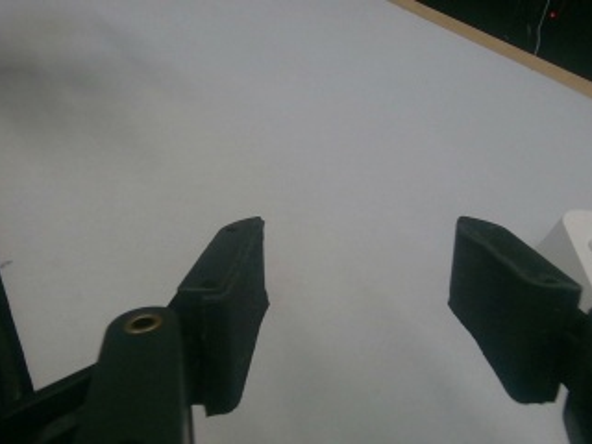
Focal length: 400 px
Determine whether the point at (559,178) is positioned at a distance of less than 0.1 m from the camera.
no
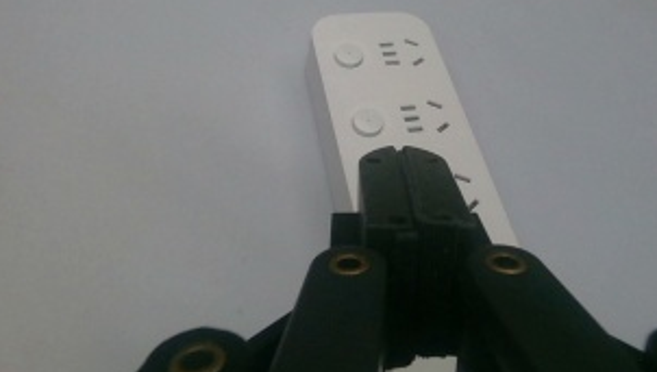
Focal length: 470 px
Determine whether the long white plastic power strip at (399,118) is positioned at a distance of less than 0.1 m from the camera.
no
